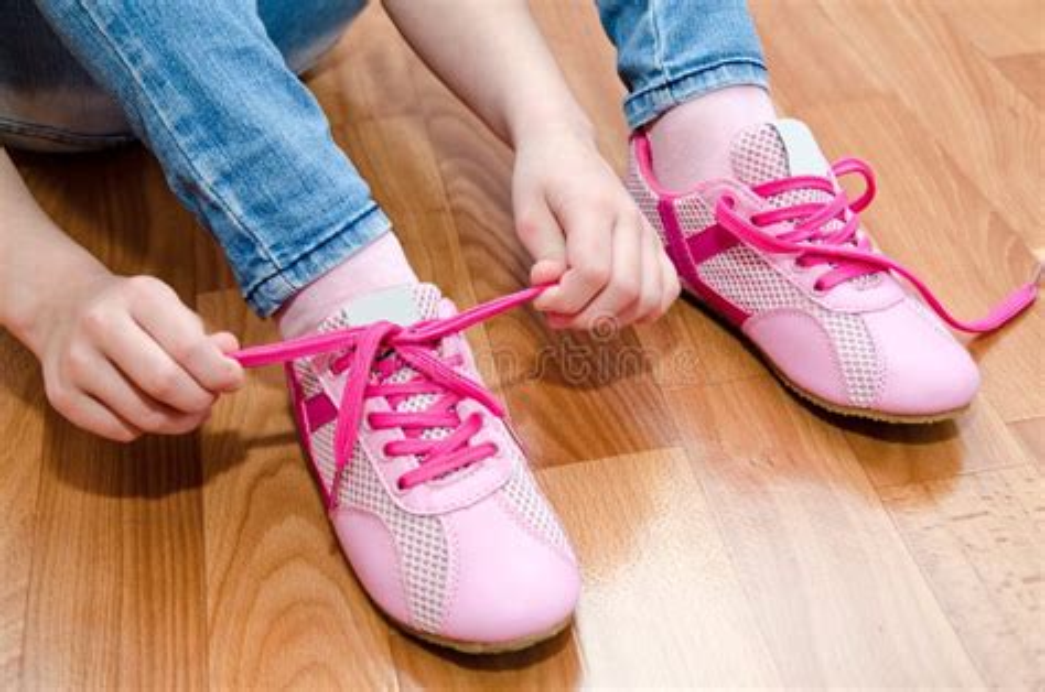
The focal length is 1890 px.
[request] Could you tell me how long the pink sneaker at pixel [812, 278] is in the real world? A rough figure will do. Answer in a sentence.
[reply] It's about 20 centimeters long.
[request] How wide should I open the fingers to get around the shoe toe cap at pixel [505, 578]? A rough figure will do. Tell me briefly.
[reply] 6 centimeters or so.
[request] Checking: how far is the shoe toe cap at pixel [505, 578] from my camera right now? A rough figure will do. Tell me briefly.
[reply] About 79 centimeters.
